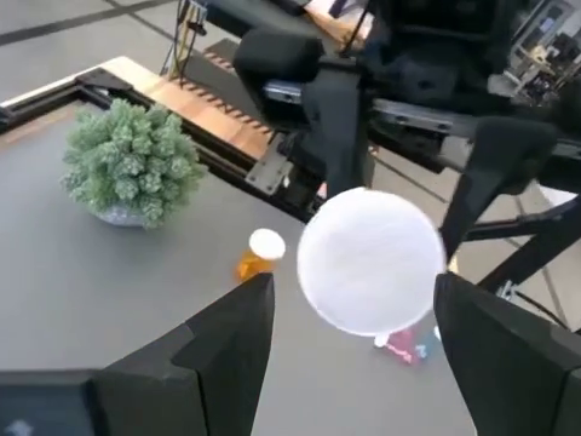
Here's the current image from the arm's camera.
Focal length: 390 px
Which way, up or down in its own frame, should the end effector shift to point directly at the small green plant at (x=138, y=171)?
Shift down.

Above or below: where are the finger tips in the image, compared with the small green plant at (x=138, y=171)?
The finger tips appear below the small green plant at (x=138, y=171) in the image.

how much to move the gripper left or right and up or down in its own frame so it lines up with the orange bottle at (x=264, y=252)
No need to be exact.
Go 0.08 metres left and 0.14 metres down.

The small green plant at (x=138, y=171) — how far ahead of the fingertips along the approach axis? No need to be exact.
Estimated 0.29 metres.

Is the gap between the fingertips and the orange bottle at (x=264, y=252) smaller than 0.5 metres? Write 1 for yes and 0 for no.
1

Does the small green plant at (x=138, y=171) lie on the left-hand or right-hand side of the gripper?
Left, I think.

